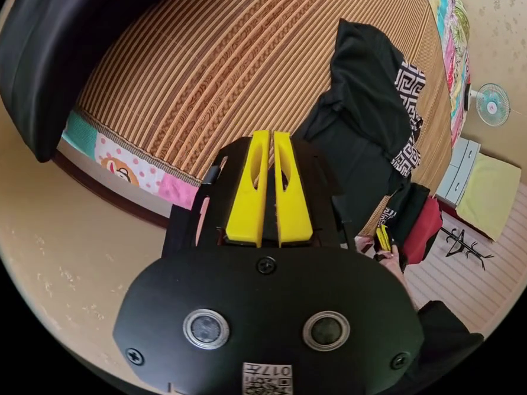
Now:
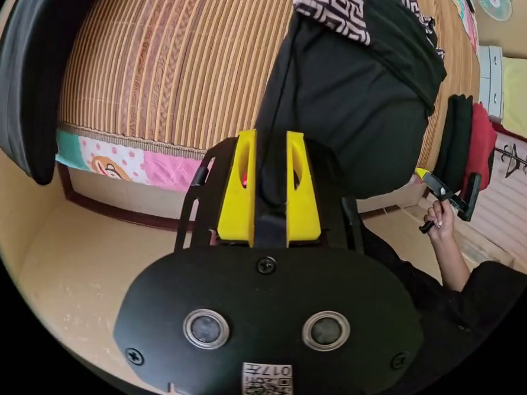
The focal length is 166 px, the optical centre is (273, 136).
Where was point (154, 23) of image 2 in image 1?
[216, 70]
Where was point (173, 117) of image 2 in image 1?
[203, 158]
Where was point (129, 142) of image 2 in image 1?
[154, 162]
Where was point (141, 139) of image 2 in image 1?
[167, 163]
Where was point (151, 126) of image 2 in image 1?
[181, 157]
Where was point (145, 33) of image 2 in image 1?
[205, 75]
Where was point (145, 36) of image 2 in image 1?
[205, 79]
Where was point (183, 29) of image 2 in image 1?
[240, 90]
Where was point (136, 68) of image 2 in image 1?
[186, 105]
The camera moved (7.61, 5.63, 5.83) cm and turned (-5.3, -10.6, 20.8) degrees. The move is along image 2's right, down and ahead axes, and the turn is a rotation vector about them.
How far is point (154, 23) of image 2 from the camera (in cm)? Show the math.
In image 1: (216, 70)
Lens distortion: too large to triangulate
Estimated depth: about 13.7 cm
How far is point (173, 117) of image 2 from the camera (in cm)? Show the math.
In image 1: (203, 158)
Lens distortion: too large to triangulate
Estimated depth: about 17.3 cm
